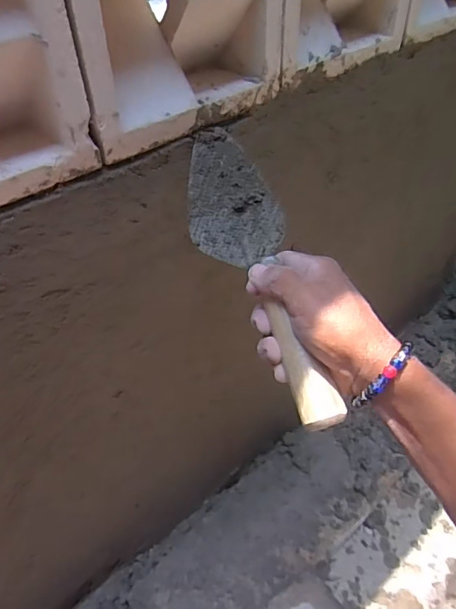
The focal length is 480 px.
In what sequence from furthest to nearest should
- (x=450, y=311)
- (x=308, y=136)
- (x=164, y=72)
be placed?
(x=450, y=311), (x=308, y=136), (x=164, y=72)

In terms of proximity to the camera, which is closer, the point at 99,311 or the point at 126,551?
the point at 99,311

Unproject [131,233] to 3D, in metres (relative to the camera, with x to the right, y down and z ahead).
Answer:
(-0.086, -0.064, 0.435)

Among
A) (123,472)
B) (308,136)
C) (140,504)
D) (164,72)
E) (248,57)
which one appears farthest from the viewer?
(140,504)

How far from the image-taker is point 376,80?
0.559m

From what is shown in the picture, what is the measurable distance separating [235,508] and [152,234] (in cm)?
50.5

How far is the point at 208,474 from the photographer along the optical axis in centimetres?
77.7

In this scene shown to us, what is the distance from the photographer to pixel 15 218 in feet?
1.184

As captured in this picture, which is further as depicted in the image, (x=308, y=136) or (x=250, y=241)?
(x=308, y=136)

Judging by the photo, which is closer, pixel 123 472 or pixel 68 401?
pixel 68 401

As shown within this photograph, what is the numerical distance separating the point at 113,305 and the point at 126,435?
0.180 m

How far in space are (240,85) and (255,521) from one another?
0.614 meters

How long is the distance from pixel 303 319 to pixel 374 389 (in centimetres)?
6.4

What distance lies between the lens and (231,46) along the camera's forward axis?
465 millimetres

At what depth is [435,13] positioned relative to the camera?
573mm

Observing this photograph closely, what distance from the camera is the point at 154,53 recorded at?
41.1 centimetres

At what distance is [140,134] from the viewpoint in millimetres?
398

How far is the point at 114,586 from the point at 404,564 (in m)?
0.419

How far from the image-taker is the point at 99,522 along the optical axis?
2.020 feet

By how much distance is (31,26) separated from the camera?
1.011ft

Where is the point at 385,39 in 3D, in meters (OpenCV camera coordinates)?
(0.174, -0.293, 0.538)

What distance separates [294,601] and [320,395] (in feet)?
1.514

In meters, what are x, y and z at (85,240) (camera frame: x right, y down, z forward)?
(-0.119, -0.053, 0.404)
